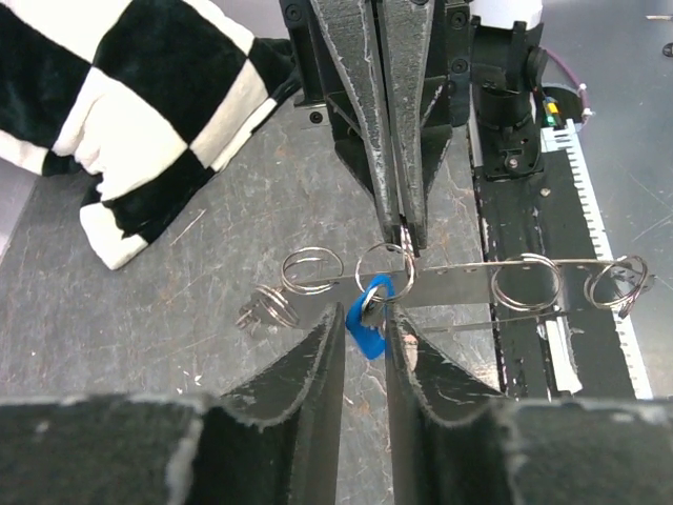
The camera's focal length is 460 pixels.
the spot at pixel (23, 132) range from camera (mm): 588
less depth (the spot at pixel (537, 78) vs the spot at pixel (453, 51)): spot at pixel (453, 51)
depth excess of the spot at pixel (308, 137) over the spot at pixel (619, 138) (mm): 145
